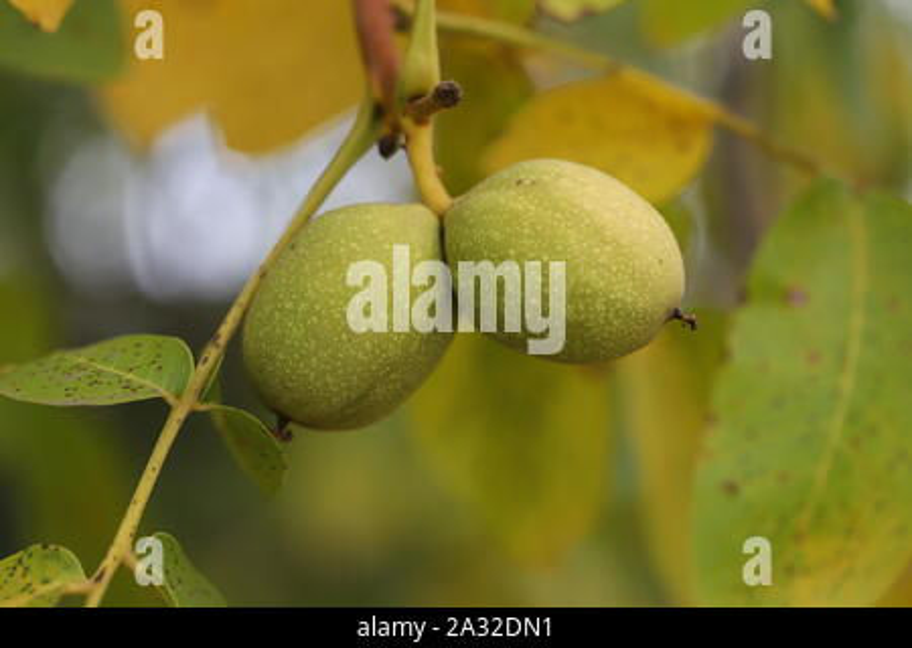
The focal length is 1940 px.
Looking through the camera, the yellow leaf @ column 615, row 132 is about 0.49 meters away.
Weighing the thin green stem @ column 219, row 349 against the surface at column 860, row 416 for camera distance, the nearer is the thin green stem @ column 219, row 349.
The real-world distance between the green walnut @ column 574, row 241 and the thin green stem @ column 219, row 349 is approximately 0.07 meters.
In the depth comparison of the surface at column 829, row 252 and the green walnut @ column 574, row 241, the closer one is the green walnut @ column 574, row 241.
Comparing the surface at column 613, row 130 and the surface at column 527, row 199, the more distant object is the surface at column 613, row 130.
